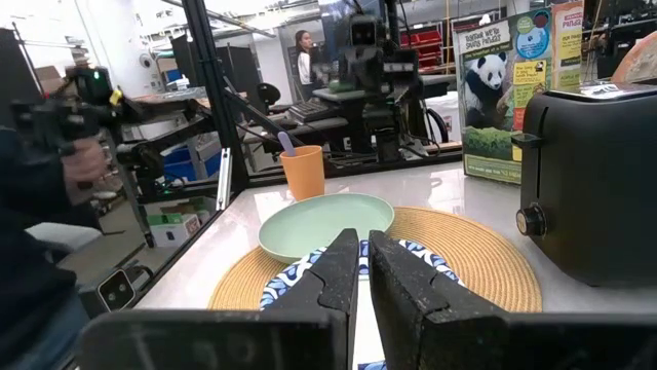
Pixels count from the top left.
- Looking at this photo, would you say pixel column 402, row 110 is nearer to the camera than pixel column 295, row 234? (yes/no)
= No
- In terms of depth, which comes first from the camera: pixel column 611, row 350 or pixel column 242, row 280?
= pixel column 611, row 350
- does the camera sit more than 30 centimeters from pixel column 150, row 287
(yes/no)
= Yes
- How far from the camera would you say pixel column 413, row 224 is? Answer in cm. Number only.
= 49.8
